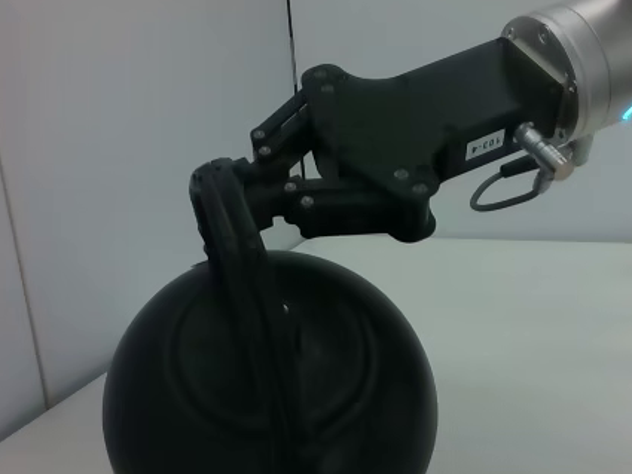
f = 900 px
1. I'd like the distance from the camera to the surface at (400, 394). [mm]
318 millimetres
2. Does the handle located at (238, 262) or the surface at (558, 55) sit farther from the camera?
The surface at (558, 55)
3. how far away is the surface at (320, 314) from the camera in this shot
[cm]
32.3 centimetres
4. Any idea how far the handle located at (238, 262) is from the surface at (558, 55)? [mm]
149 millimetres
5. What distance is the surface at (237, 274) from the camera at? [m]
0.305 metres
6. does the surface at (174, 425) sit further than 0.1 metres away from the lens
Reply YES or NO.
YES
